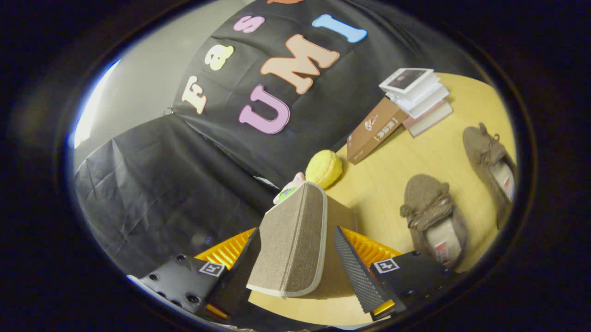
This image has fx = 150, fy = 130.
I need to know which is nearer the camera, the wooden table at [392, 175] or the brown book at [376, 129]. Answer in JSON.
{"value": "wooden table"}
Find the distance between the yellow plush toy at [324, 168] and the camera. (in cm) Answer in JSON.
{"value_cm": 54.3}
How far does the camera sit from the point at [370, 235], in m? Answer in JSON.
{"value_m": 0.294}
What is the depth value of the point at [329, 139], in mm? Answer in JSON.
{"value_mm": 909}
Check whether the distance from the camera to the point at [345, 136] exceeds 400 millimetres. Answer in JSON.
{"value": true}
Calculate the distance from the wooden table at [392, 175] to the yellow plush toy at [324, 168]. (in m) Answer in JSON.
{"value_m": 0.252}
